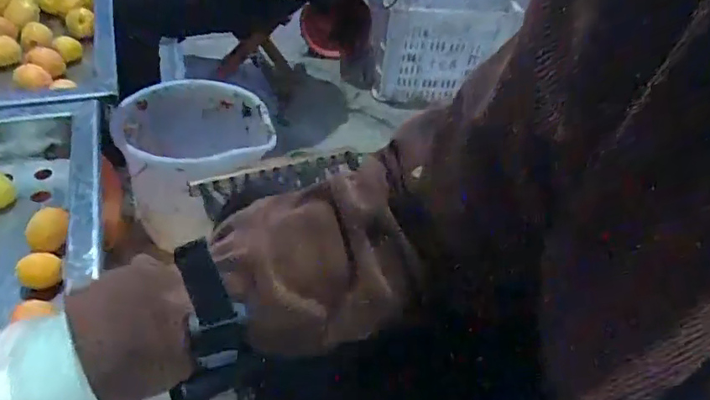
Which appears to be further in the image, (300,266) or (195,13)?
(195,13)

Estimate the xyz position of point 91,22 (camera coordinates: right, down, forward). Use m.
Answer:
(-0.390, -0.262, 0.803)

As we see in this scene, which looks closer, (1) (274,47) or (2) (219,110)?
(2) (219,110)

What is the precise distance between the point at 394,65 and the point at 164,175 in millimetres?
780

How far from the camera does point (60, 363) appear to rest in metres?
0.312

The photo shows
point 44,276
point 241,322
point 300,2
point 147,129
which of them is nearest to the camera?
point 241,322

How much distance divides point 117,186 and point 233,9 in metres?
0.532

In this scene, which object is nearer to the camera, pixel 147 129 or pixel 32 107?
pixel 32 107

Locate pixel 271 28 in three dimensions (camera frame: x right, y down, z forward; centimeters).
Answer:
(-20.2, -41.6, 134.9)

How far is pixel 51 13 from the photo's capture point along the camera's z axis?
87.8 cm

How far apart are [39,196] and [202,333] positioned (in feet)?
1.160

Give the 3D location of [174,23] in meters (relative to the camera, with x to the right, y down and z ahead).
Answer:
(-0.433, -0.422, 1.314)

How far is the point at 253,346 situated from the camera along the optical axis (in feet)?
1.197

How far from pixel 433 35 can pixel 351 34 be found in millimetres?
206

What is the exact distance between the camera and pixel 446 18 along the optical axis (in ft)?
4.454

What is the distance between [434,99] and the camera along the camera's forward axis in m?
1.549

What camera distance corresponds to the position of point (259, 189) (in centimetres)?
84.9

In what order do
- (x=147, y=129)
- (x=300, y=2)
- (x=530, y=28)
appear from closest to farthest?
(x=530, y=28)
(x=147, y=129)
(x=300, y=2)

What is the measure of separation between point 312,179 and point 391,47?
2.418 feet

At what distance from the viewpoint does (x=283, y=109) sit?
1.692 meters

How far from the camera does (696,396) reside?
0.383 m

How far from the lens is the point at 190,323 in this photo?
0.329m

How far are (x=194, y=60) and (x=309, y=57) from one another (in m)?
0.314
